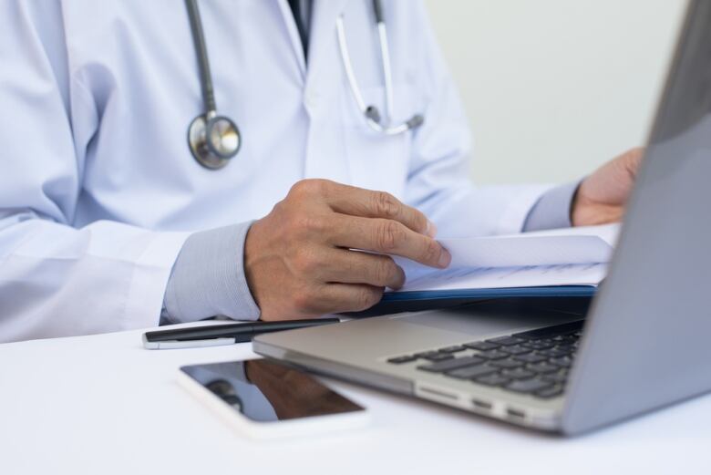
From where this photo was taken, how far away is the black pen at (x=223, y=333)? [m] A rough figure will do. Around 0.85 m.
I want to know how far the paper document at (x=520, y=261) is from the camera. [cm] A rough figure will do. Depth: 84 cm.
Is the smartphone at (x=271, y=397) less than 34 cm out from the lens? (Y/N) N
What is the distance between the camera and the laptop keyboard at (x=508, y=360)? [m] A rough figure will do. Somewhere near 0.67 m.
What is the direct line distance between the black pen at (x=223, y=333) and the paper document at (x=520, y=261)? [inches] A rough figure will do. About 9 in, straight-line.
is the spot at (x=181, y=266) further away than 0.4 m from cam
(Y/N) Y
